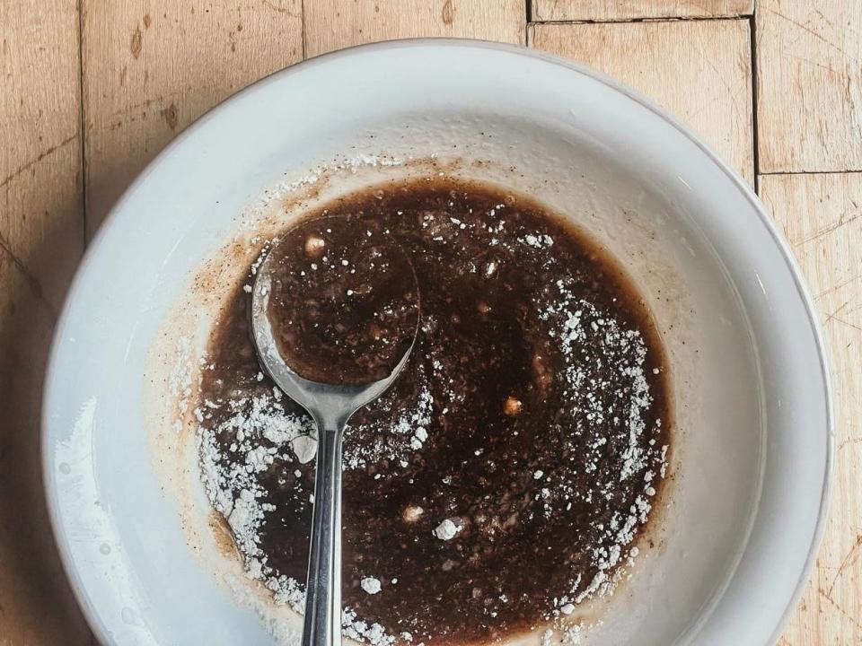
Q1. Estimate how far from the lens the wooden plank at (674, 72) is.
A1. 24.3 centimeters

